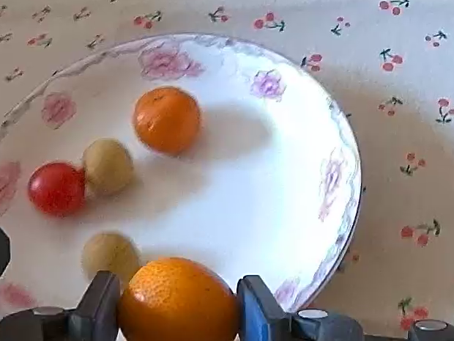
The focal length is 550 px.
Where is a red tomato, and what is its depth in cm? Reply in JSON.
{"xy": [58, 184], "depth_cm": 25.2}
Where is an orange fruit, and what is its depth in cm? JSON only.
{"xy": [176, 310], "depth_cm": 12.9}
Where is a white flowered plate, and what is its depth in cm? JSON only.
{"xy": [265, 194], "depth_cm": 25.1}
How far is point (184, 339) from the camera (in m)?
0.128
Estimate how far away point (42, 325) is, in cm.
9.8
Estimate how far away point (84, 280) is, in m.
0.243
